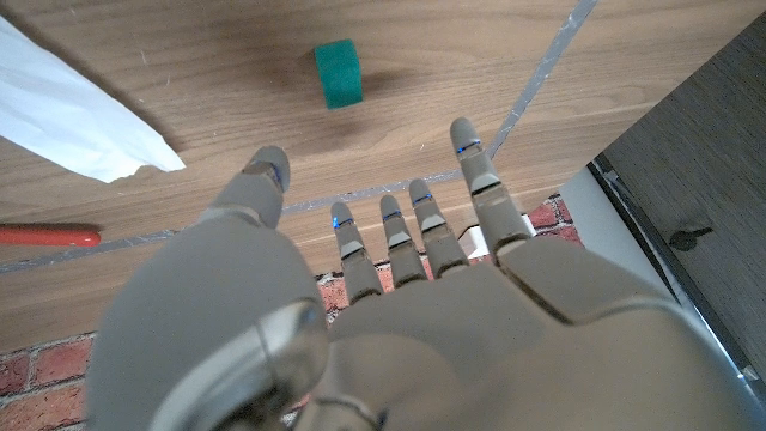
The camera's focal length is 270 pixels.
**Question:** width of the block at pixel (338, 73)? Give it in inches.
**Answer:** 1.0 inches

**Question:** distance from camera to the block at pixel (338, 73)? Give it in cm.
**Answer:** 16.2 centimeters

